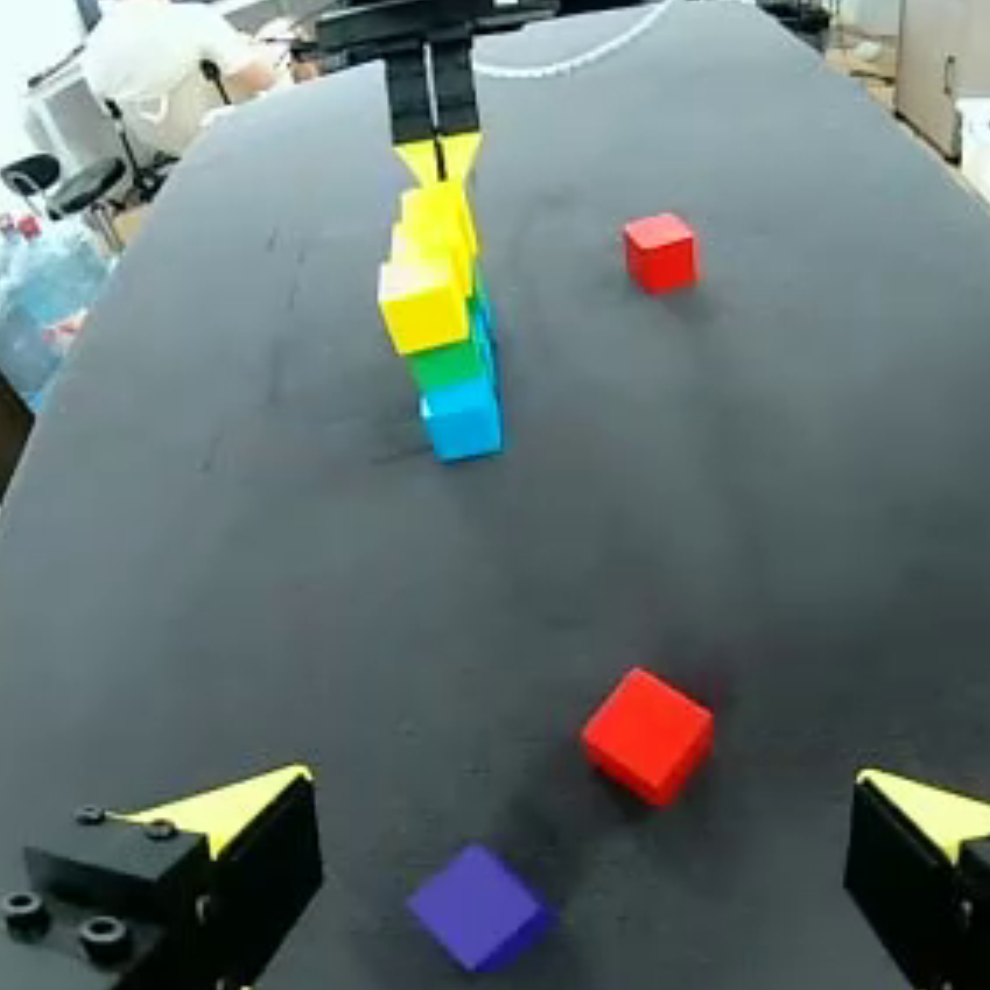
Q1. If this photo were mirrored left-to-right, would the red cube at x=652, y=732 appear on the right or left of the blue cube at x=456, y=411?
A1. left

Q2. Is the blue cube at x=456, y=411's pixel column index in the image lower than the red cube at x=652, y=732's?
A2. yes

